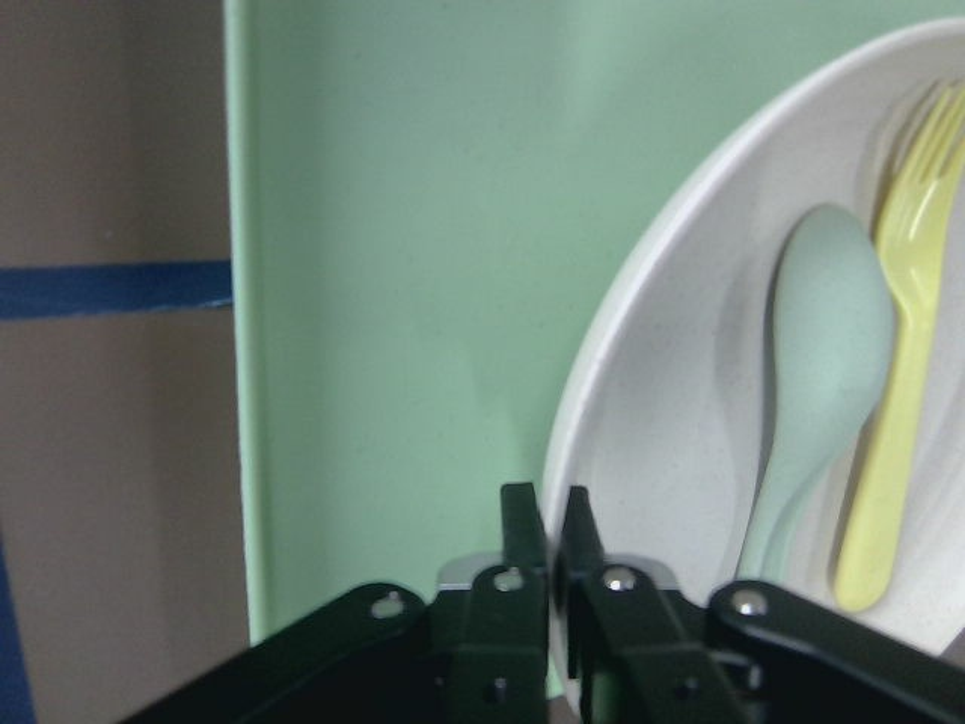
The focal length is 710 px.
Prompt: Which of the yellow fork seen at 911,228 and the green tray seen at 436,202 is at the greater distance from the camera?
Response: yellow fork

